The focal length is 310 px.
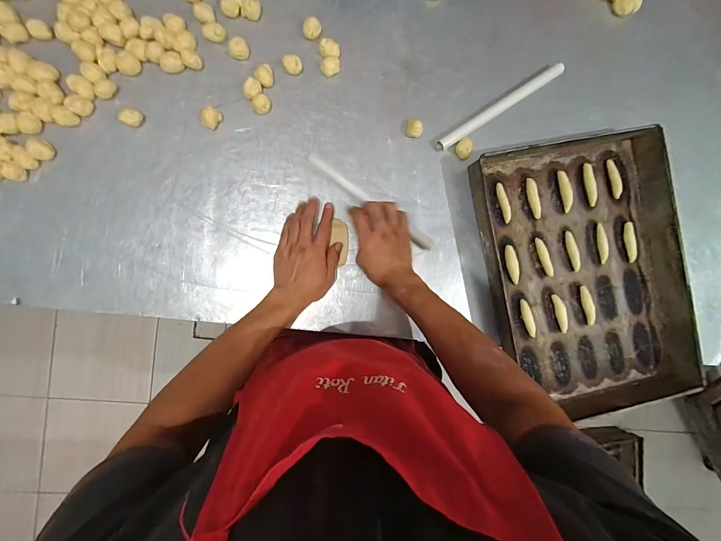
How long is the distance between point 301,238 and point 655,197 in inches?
26.39

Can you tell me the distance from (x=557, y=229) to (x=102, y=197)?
32.64 inches

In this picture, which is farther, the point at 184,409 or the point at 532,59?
the point at 532,59

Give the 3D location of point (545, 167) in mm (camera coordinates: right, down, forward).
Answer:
(362, -201, 608)

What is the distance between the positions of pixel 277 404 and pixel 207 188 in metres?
0.41

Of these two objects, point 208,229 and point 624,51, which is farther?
point 624,51

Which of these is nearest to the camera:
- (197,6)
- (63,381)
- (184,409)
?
(184,409)

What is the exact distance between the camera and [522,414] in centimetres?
36.6

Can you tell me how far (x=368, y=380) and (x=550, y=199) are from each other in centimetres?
52.8

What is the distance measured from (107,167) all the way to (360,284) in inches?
18.79

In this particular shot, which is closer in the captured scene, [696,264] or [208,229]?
[208,229]

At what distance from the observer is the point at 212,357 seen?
411mm

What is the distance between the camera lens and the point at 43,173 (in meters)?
0.52

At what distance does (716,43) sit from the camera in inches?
24.05

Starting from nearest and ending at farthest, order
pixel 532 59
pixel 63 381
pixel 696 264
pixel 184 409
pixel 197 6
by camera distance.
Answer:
pixel 184 409
pixel 197 6
pixel 532 59
pixel 696 264
pixel 63 381

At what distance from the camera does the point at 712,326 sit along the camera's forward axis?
2.112 ft

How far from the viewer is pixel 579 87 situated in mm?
643

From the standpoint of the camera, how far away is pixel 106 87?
52.0 centimetres

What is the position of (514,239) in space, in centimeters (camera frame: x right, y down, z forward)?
(29.8, -6.0, 60.1)

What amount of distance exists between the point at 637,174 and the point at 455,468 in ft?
2.29

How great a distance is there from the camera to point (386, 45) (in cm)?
57.2

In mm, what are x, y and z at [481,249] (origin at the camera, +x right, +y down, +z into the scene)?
(231, -41, 596)

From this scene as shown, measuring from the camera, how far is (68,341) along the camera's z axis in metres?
1.35
